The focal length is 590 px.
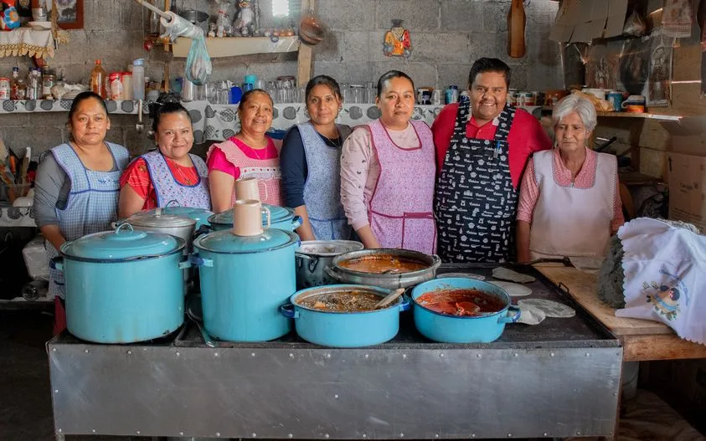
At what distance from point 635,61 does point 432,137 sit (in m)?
1.87

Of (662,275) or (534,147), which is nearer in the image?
(662,275)

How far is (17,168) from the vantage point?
5297 millimetres

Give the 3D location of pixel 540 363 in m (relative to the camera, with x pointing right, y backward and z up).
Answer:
(0.56, -1.76, -0.43)

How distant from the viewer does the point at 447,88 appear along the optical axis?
501cm

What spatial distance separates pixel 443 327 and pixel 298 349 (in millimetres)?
434

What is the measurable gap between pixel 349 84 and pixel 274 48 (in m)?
0.70

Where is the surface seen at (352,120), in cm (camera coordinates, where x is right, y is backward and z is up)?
(-1, -461, 78)

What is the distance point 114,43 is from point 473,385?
4773 millimetres

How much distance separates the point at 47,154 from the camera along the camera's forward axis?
288 cm

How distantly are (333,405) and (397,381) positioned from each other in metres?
0.21

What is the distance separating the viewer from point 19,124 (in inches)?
212

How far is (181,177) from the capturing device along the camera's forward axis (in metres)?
2.80

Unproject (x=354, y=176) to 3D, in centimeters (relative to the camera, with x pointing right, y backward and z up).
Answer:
(1, -271, 20)

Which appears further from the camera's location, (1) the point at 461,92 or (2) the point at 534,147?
(1) the point at 461,92

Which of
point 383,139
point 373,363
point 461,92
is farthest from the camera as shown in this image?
point 461,92

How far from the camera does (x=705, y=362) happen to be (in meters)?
2.90

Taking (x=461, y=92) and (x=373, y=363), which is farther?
(x=461, y=92)

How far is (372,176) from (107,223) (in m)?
1.31

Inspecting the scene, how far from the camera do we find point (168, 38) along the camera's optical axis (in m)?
4.80

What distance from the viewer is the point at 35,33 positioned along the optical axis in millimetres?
5059

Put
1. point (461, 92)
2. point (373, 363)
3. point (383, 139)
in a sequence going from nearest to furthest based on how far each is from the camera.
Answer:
point (373, 363) → point (383, 139) → point (461, 92)

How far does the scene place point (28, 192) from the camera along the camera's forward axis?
4.85 meters
